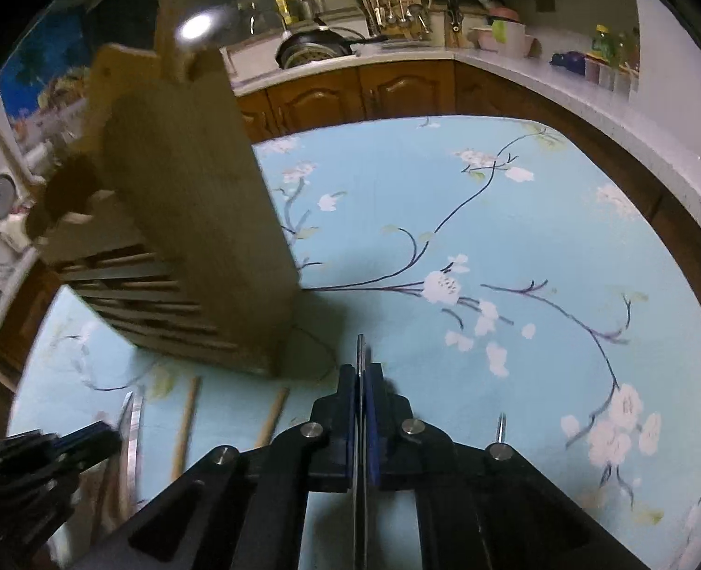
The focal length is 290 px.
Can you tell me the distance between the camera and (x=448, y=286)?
15.4 cm

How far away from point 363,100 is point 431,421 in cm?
110.8

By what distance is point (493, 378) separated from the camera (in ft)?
0.379

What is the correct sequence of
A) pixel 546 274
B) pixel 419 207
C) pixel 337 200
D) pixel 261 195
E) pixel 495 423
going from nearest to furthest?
pixel 495 423, pixel 261 195, pixel 546 274, pixel 419 207, pixel 337 200

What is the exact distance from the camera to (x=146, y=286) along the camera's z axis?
9.5cm

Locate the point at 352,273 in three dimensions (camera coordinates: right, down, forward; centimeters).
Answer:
(0.1, -0.7, 17.4)

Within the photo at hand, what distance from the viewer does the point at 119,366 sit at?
16.4 cm

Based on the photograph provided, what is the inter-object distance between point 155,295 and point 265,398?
0.241ft

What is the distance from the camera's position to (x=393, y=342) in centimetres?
13.9

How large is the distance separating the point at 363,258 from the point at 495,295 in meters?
0.084

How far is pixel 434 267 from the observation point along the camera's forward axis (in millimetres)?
165

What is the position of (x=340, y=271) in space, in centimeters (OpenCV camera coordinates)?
(-0.6, -0.8, 17.8)

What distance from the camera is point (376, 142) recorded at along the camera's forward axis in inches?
11.60

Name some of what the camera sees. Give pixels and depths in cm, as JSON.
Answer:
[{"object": "slim metal chopstick", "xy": [361, 351], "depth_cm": 13.6}, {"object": "tablecloth", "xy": [537, 258], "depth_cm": 15.3}, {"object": "utensil holder", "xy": [183, 221], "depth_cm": 7.7}]

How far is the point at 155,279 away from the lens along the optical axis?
3.48 inches

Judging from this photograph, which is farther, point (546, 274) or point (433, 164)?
point (433, 164)

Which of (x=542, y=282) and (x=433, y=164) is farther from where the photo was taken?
(x=433, y=164)

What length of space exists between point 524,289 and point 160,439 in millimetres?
229
